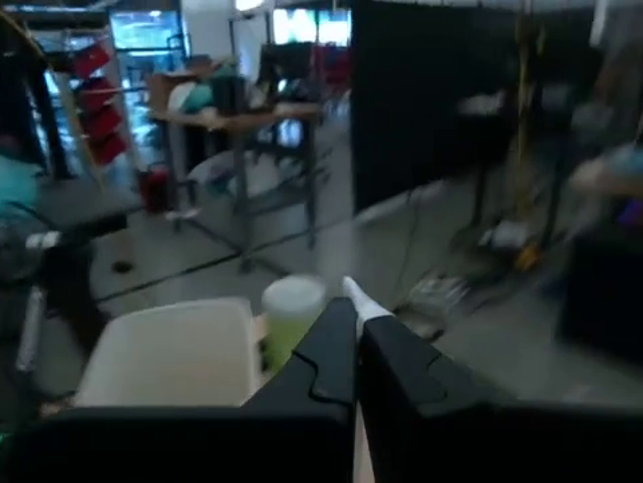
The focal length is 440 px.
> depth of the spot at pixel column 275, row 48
Estimated at 379.8 centimeters.
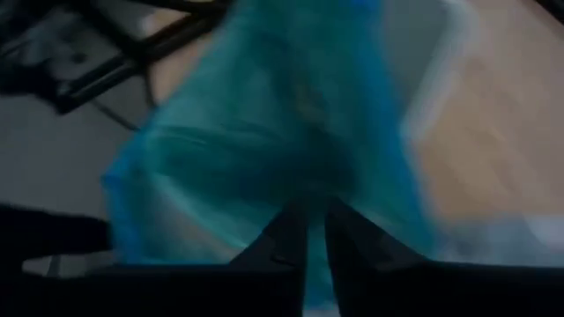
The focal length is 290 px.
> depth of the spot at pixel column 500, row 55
Estimated at 45.6 centimeters.
